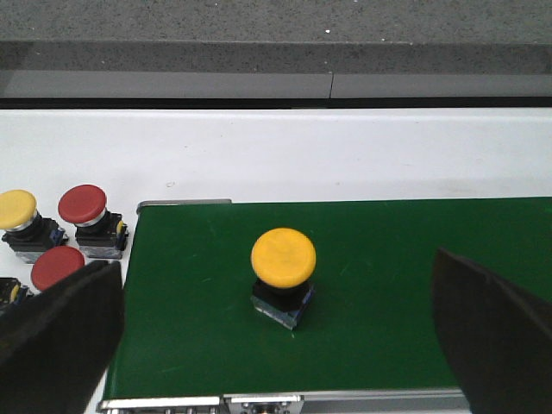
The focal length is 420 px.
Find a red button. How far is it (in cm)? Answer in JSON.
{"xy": [62, 260], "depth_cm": 31.2}
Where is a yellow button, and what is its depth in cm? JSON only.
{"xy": [282, 254], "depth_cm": 25.3}
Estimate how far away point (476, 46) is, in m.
0.443
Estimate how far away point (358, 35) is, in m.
0.447
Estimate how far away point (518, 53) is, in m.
0.453
